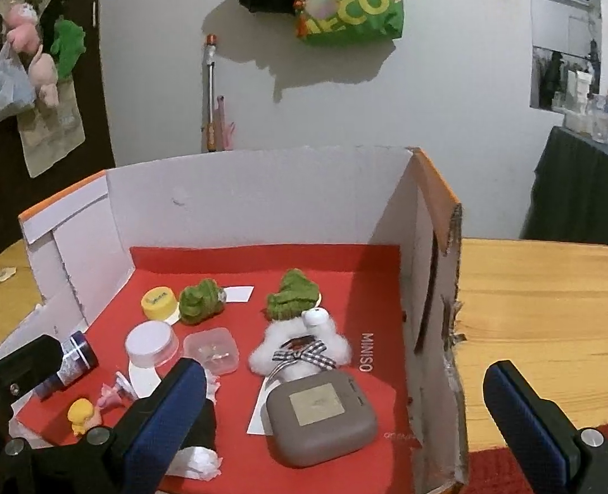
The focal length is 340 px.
So how far away from us is the spot at pixel (376, 361) in this picture (inches)? Just the number.

7.5

Can you tell me whether the spot at pixel (514, 356) or the spot at pixel (353, 150) is closer to the camera?

spot at pixel (514, 356)

In this image, which is closer: the spot at pixel (372, 473) or the spot at pixel (57, 147)?

spot at pixel (372, 473)

Find the depth of the spot at pixel (521, 312). Measure in inches. Just the number.

8.6

